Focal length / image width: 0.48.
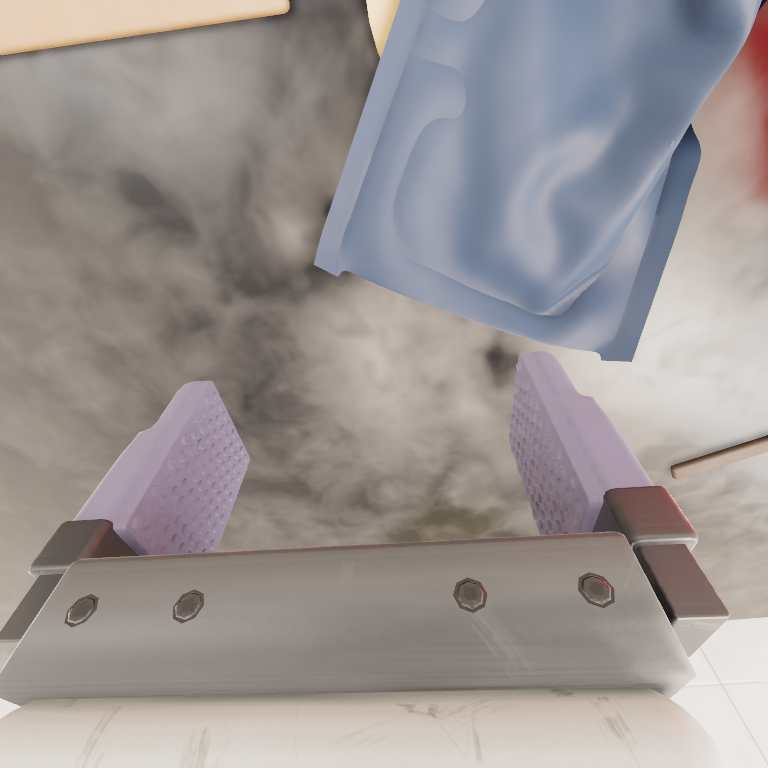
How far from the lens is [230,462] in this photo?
129 mm

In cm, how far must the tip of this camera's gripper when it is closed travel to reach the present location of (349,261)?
11.9

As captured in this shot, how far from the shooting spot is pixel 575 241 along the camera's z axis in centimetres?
19.9

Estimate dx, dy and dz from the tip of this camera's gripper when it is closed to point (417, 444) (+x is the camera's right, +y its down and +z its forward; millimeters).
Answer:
(32, 39, 182)

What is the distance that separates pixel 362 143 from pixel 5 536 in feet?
1.643

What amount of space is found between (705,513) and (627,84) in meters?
0.370

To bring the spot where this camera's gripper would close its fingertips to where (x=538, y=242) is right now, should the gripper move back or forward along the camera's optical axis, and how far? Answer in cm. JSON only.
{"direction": "forward", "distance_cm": 7.3}

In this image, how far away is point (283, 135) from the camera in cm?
19.3

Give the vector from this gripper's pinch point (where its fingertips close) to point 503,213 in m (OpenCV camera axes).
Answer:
(0.065, -0.095, 0.064)

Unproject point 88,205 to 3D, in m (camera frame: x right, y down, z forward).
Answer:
(-0.161, -0.097, 0.212)

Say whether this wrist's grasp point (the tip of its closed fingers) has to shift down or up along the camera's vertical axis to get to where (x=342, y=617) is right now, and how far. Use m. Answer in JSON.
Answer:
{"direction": "down", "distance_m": 0.025}

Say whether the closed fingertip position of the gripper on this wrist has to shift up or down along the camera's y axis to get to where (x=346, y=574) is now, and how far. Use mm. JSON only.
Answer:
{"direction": "down", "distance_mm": 21}

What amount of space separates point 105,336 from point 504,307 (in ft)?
0.853

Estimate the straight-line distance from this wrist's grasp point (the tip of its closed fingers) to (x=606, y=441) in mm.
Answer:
71

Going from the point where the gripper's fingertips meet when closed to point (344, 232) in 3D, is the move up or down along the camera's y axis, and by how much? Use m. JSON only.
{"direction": "up", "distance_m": 0.091}

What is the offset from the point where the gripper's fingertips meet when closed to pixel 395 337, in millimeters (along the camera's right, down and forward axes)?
(13, -40, 126)

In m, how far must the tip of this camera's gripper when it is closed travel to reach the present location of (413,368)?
0.144

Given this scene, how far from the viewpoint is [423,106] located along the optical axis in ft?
0.580

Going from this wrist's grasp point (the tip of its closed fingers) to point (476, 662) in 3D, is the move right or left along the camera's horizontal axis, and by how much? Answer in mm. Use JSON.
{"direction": "right", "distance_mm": 17}

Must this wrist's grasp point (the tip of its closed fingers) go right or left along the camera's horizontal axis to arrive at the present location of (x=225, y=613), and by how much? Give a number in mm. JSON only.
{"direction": "left", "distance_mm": 19}
